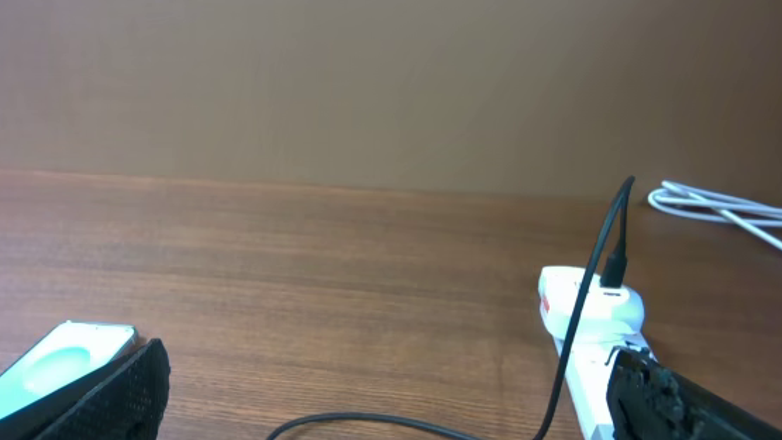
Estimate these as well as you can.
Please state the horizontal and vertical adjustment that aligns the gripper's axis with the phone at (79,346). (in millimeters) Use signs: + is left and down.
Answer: (236, 170)
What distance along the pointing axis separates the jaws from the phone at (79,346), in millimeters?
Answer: 193
